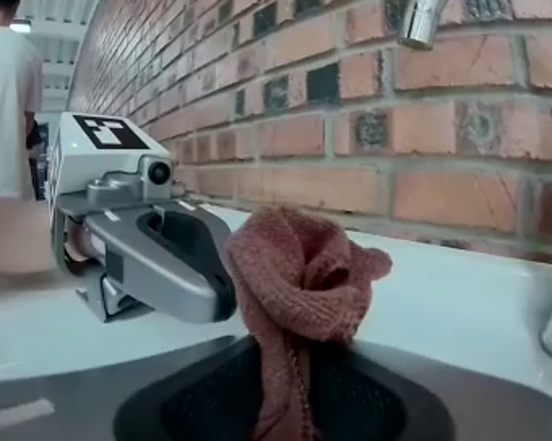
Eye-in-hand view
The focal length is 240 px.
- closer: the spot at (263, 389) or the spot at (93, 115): spot at (263, 389)
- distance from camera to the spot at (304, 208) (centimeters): 30.5
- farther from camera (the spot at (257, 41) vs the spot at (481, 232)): spot at (257, 41)
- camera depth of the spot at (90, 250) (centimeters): 15.9
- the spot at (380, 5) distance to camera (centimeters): 19.1
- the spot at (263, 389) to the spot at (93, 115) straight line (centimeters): 23.0
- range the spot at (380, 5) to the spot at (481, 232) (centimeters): 24.9
